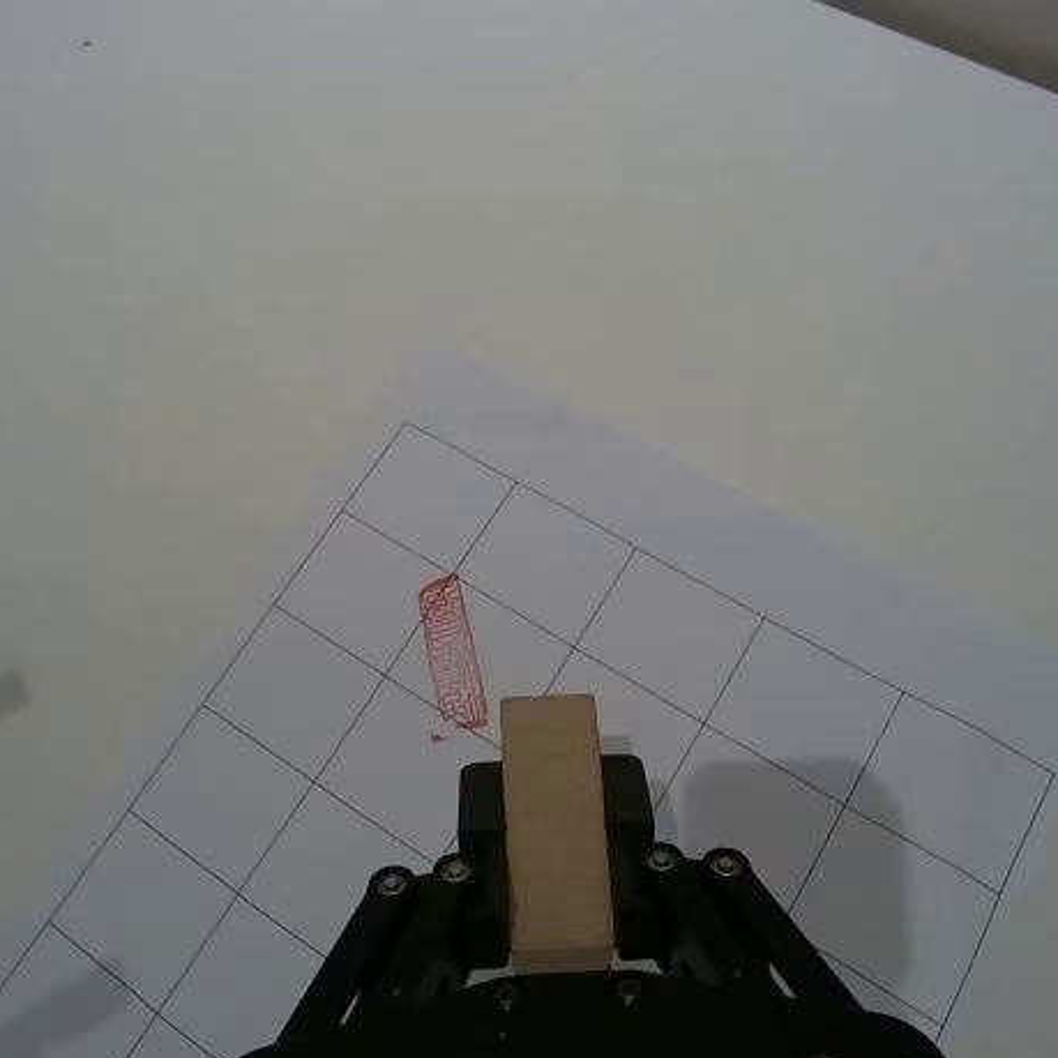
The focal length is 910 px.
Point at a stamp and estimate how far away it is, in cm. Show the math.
Location: (441, 600)
Opposite edges: (435, 582), (467, 726)
Apparent span = √((467 - 435)² + (726 - 582)²) = 148 px
Actual span ≈ 4.0 cm
Distance = focal length × actual span / apparent span = 910 × 4.0 / 148 = 24.6 cm
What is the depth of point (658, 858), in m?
0.154
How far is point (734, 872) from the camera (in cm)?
15.0
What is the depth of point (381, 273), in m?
0.284
